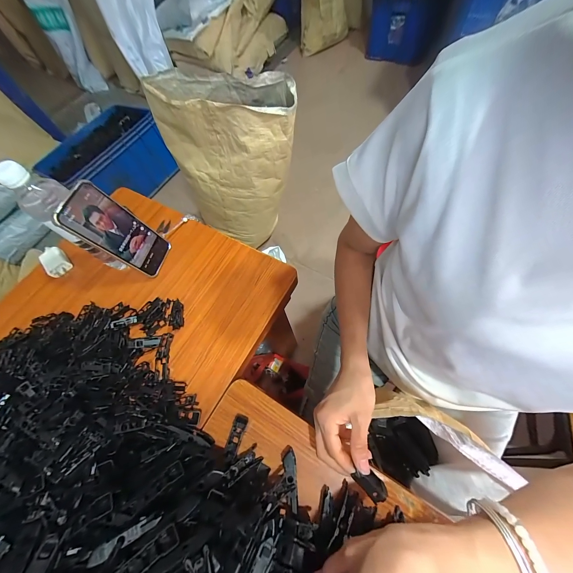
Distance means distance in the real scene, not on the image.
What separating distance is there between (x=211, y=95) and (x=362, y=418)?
2.986ft

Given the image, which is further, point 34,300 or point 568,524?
point 34,300

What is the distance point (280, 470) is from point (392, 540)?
146 millimetres

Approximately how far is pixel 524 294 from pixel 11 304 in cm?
76.2

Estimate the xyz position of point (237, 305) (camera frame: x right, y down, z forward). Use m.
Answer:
(-0.084, 0.033, 0.418)

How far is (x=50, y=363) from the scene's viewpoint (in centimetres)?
36.7

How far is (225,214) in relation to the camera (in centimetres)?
89.6

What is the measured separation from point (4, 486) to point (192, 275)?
0.34 metres

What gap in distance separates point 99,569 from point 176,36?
242.9 centimetres

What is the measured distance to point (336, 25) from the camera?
5.509 ft

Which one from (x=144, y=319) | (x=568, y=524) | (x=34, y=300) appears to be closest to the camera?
(x=568, y=524)

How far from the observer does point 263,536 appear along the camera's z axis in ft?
0.80

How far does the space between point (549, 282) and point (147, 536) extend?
0.41 m

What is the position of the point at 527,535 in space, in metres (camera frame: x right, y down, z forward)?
(0.201, 0.207, 0.201)

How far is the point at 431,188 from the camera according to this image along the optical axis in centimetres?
17.2

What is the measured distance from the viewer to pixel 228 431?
13.31 inches

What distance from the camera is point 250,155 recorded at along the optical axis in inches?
28.01

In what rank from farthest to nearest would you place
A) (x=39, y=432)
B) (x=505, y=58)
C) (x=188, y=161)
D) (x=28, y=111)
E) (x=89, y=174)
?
(x=28, y=111) > (x=89, y=174) > (x=188, y=161) > (x=39, y=432) > (x=505, y=58)

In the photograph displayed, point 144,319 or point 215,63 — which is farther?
point 215,63

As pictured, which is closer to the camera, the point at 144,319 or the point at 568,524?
the point at 568,524

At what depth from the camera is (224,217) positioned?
35.81 inches

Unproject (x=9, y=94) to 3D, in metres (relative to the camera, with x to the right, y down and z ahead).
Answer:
(-1.653, -1.143, 1.438)

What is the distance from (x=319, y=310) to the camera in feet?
3.31
